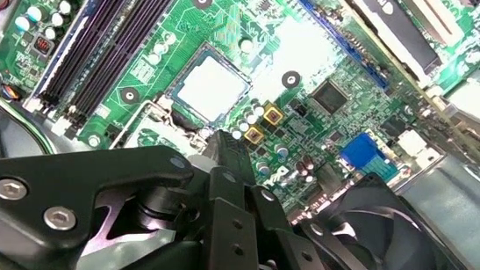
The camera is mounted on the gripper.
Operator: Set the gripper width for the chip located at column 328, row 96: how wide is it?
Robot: 15 millimeters
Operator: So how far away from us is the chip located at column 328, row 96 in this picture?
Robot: 230 millimeters
